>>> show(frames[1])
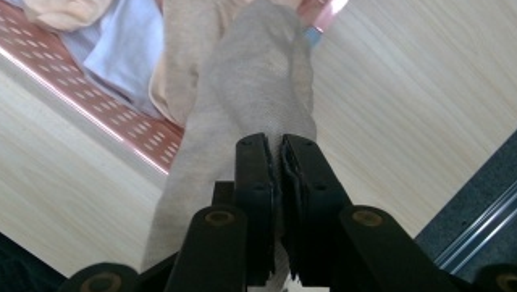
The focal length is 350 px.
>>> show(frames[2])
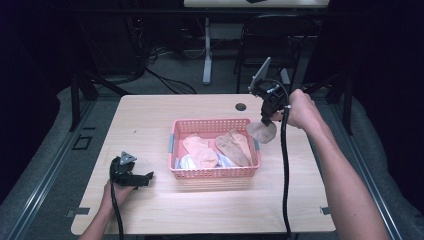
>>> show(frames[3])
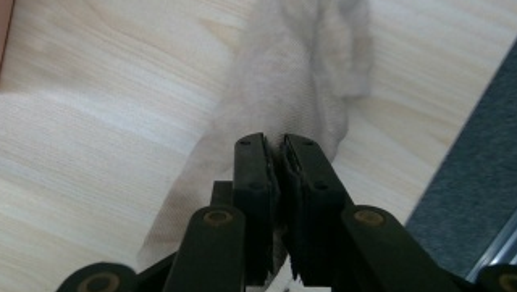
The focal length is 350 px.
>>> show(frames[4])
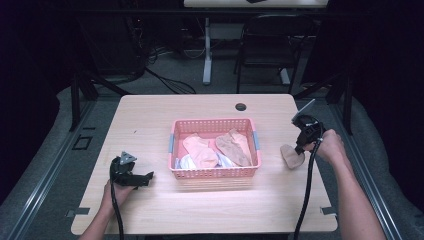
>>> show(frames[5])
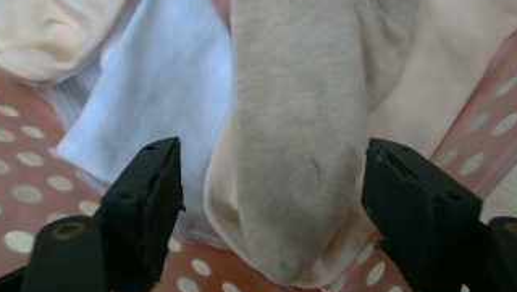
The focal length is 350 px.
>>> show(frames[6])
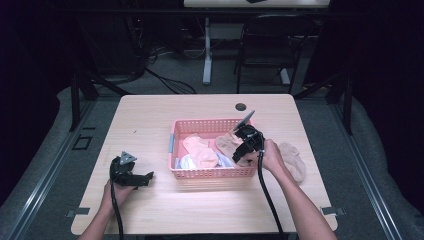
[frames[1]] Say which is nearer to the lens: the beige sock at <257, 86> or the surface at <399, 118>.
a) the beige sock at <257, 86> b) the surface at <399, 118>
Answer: a
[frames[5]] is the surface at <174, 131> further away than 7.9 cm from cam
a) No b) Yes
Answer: b
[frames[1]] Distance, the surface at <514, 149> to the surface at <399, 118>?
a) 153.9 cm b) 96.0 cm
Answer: b
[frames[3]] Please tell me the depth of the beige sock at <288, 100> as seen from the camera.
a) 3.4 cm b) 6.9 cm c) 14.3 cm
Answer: c
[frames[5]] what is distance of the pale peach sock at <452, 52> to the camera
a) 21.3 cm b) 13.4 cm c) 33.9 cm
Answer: b
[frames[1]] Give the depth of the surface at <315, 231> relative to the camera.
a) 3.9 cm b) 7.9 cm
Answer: b
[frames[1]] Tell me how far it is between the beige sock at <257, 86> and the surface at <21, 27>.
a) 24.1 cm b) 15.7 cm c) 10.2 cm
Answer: a
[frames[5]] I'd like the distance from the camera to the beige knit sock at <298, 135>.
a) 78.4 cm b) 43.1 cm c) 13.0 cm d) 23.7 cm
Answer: c
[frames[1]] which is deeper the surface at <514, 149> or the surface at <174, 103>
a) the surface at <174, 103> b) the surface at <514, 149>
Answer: b
